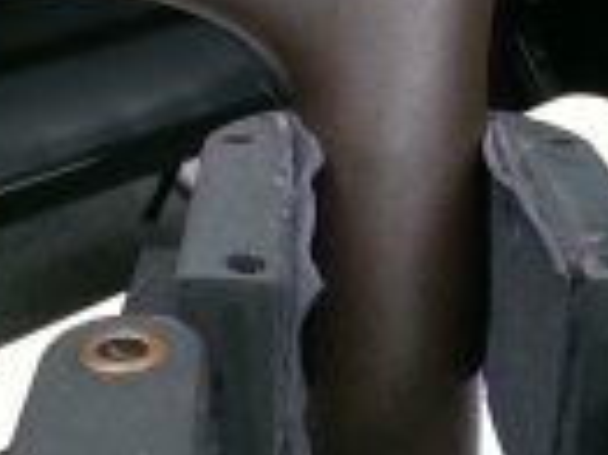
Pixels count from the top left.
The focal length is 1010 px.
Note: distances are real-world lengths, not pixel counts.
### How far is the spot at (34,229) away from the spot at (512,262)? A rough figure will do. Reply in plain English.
The actual distance between the spot at (34,229) and the spot at (512,262) is close to 1521 millimetres.

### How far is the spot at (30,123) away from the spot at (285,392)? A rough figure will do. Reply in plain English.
The actual distance between the spot at (30,123) and the spot at (285,392) is close to 935 millimetres.

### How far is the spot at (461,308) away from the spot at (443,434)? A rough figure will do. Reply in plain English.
The actual distance between the spot at (461,308) and the spot at (443,434) is close to 13 millimetres.

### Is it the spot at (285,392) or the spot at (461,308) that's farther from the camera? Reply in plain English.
From the camera's viewpoint, the farther of the spot at (285,392) and the spot at (461,308) is the spot at (461,308).

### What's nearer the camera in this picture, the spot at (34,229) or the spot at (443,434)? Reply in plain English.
Comparing the spot at (34,229) and the spot at (443,434), the smaller distance from the camera belongs to the spot at (443,434).

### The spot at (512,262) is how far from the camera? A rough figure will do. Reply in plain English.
From the look of it, the spot at (512,262) is 93 millimetres from the camera.

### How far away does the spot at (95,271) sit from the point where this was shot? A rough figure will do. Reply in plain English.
The depth of the spot at (95,271) is 1471 millimetres.

